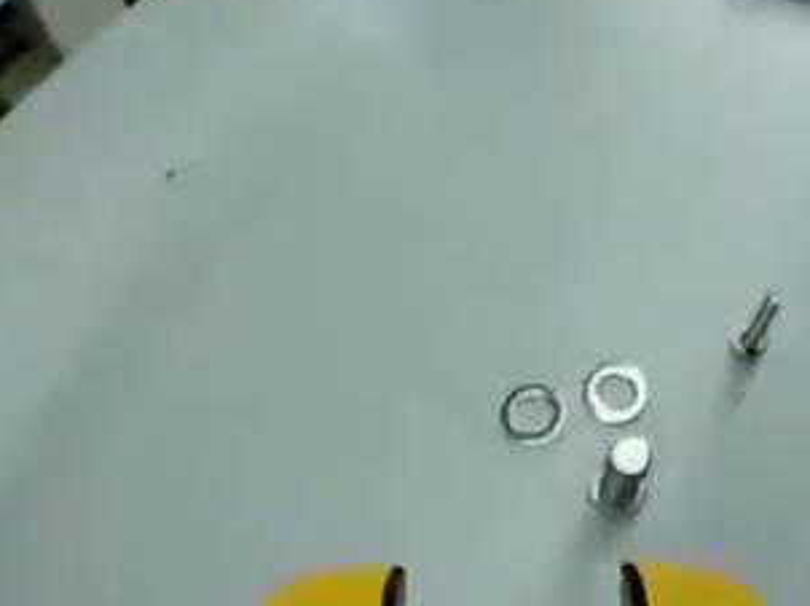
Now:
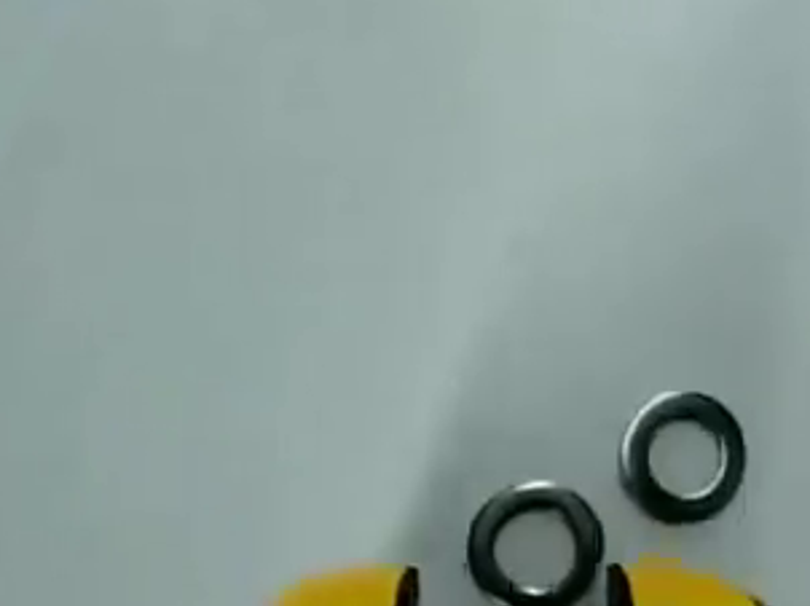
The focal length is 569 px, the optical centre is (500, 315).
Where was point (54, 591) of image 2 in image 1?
[254, 402]
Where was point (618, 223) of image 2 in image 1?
[613, 287]
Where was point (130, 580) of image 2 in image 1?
[312, 400]
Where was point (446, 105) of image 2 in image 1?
[545, 217]
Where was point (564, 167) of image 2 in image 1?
[595, 257]
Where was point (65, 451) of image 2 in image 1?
[295, 333]
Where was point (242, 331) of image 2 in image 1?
[419, 297]
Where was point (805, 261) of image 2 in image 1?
[712, 323]
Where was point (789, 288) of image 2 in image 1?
[698, 334]
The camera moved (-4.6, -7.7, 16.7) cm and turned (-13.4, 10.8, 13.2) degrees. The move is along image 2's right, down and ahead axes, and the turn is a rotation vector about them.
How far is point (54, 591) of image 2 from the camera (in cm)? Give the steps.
Match in image 1: (254, 402)
Lens distortion: too large to triangulate
Depth by eye ~ 13.7 cm
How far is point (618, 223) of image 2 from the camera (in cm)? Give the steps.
Match in image 1: (613, 287)
Lens distortion: small
Without the rotation = (613, 287) rotated by (13.4, -10.8, -13.2) degrees = (482, 138)
Disparity in x = 482 - 618 = -136 px
Pixels from centre = 482 - 500 = -18 px
Depth = (focal length * move right - pixels from centre * move ahead) / disparity = (569 * (-4.6) - (-18) * 16.7) / (-136) = (-2617.4 - (-300.6)) / (-136) = -2316.8 / (-136) = 17.0 cm
